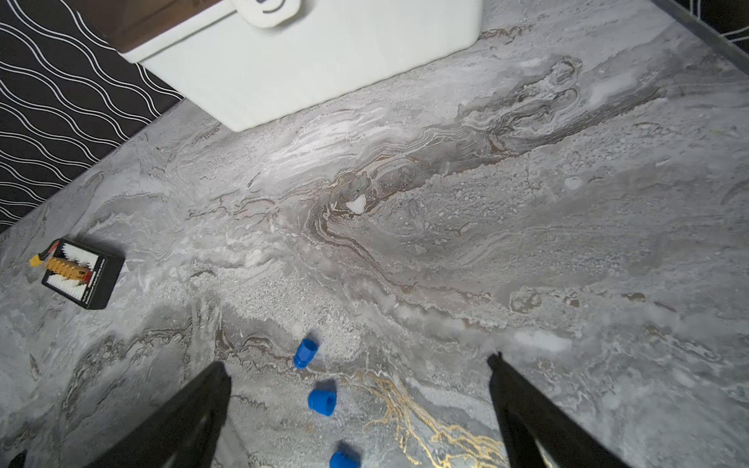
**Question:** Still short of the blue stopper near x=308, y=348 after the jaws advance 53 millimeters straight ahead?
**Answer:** Yes

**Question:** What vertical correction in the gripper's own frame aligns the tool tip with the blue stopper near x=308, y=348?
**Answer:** Down by 101 millimeters

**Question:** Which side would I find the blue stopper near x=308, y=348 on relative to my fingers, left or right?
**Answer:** left

